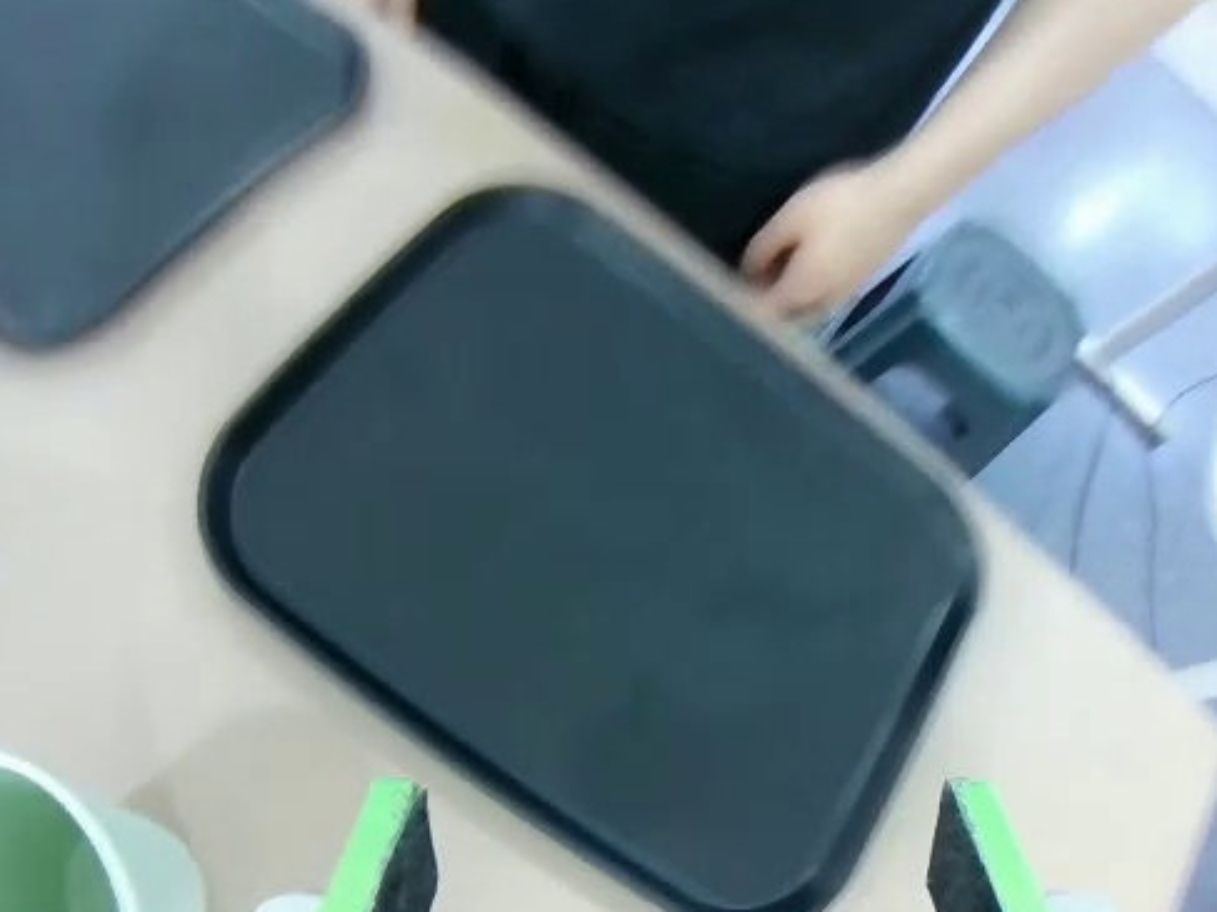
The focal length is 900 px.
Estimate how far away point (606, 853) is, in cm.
36.8
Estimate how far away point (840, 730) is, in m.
0.427
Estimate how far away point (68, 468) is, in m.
0.334
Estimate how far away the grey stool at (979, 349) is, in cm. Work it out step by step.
Actual size ≈ 27.8 cm
Edges: (895, 276), (1046, 407)
Size in pixels = √((1046 − 895)² + (407 − 276)²) = 200 px
Distance from the camera = focal length × actual size ÷ size in pixels = 900 × 27.8 ÷ 200 = 125.1 cm
